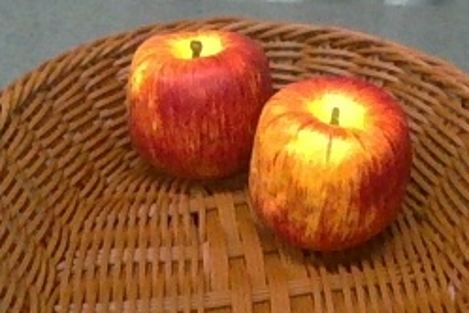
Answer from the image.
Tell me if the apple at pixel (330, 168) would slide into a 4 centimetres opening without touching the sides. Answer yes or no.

No

